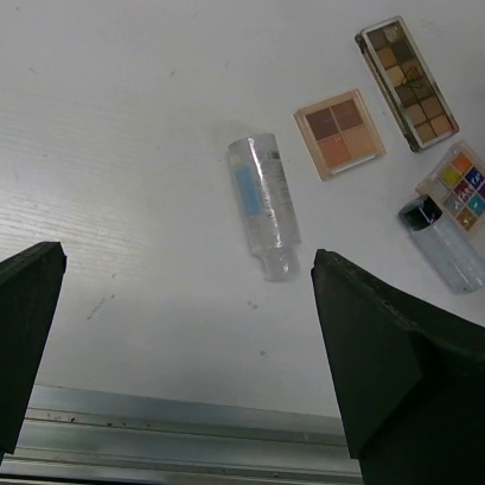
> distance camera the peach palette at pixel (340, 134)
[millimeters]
426 mm
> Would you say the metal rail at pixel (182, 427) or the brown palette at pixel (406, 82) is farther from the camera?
The brown palette
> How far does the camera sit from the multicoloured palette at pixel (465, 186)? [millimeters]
447 mm
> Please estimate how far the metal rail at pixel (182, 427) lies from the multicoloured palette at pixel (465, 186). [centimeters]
34.2 cm
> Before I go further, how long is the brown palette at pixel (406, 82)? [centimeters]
12.7 cm
